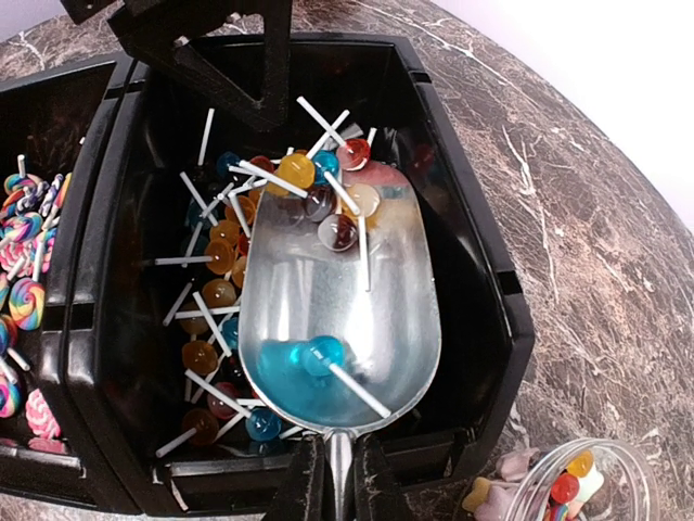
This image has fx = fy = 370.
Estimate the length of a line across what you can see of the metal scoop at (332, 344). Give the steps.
Real size ≈ 5.7 cm
Endpoints: (240, 359), (440, 328)
Size in the image = √((440 − 240)² + (359 − 328)²) = 202 px
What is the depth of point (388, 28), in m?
0.357
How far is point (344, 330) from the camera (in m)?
0.114
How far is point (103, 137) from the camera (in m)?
0.104
